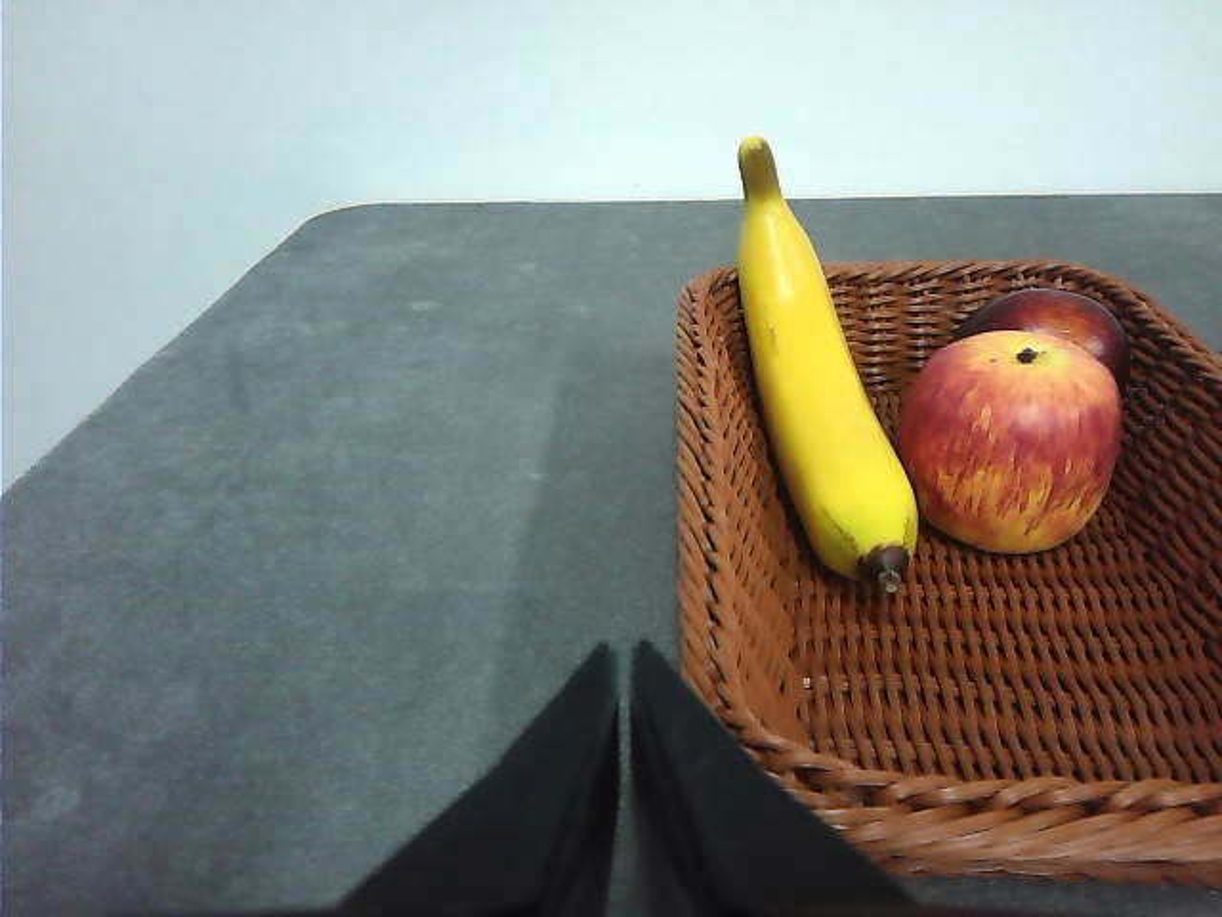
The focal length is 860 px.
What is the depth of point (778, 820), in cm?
7.7
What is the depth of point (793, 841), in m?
0.074
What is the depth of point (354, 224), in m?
0.683
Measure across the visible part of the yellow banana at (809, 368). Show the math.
Actual span ~ 3.6 cm
Edges: (759, 389), (848, 353)
Span in pixels = sqrt((848 - 759)**2 + (389 - 353)**2) = 96 px
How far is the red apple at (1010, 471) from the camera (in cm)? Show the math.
Actual span ~ 7.5 cm
Edges: (1010, 331), (1010, 551)
Span in pixels = 551 - 331 = 220 px
Depth = focal length * actual span / span in pixels = 860 * 7.5 / 220 = 29.3 cm
